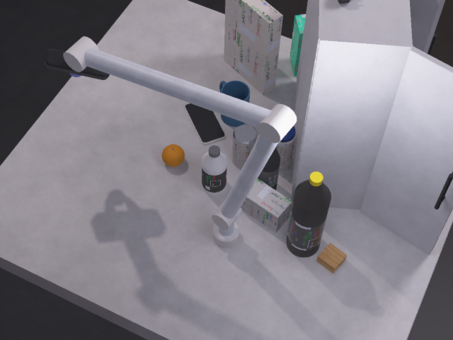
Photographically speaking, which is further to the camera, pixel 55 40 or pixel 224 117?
pixel 55 40

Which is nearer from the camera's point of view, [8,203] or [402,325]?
[402,325]

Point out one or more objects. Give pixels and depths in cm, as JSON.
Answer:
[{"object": "box", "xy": [253, 41], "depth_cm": 221.6}, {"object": "bottle", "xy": [308, 216], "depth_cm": 187.5}]

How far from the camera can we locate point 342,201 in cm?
210.3

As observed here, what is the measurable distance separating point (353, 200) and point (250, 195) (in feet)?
0.910

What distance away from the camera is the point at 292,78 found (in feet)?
7.813

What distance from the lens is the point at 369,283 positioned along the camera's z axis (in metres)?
2.009

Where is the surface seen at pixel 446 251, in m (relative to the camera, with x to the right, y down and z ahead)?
(0.763, 0.283, 2.745)

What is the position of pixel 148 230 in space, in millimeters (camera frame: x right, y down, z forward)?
(-203, 159, 2082)

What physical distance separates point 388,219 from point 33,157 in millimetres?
982

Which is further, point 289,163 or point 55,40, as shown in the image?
point 55,40

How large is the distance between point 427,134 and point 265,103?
68.5 cm

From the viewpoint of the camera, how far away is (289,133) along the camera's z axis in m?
2.082

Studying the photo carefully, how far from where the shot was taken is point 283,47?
96.55 inches

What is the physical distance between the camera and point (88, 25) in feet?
10.853

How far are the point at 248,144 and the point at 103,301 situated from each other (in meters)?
0.550

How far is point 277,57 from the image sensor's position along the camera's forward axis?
2.245 metres

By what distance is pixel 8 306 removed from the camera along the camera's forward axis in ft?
6.137
